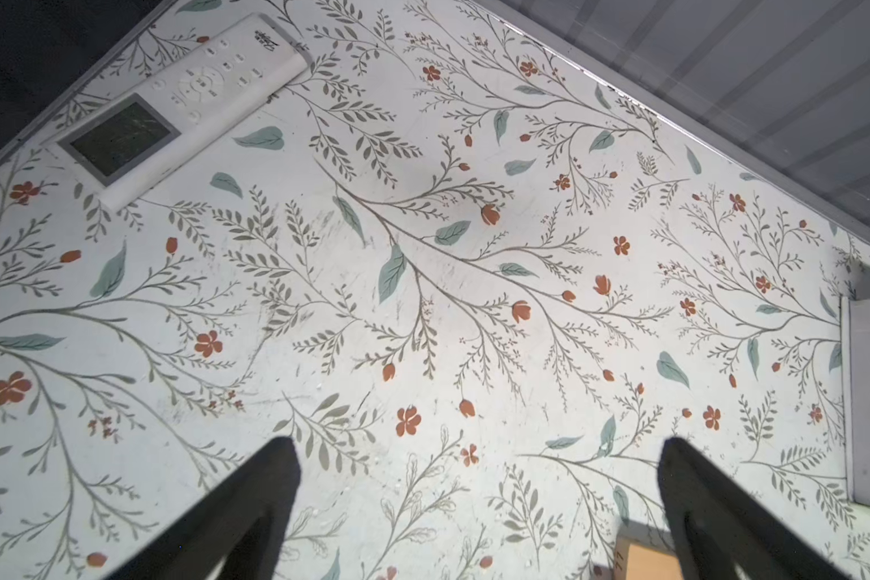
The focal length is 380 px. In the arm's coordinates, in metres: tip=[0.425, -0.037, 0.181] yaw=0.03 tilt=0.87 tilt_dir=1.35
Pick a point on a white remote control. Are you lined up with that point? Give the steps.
White remote control: at (169, 117)
Going straight down, the gripper lands at: (405, 420)
Offset right in the image ≈ -0.163 m
Offset up in the image ≈ 0.171 m
Image right, in the arm's axes = (cos(yaw), sin(yaw)) = (cos(0.03), sin(0.03)) = (1.000, 0.030)
Image up, in the arm's axes = (-sin(yaw), cos(yaw)) = (-0.030, 1.000)
Move = offset right × image right + offset up × image up = -0.163 × (1.000, 0.030) + 0.171 × (-0.030, 1.000) = (-0.168, 0.166) m
New position = tip + move = (0.425, -0.037) + (-0.168, 0.166) = (0.257, 0.129) m
Distance to move = √((-0.168)² + 0.166²) = 0.236 m
Lined up (within 0.02 m)? 0.236 ≥ 0.02, so no
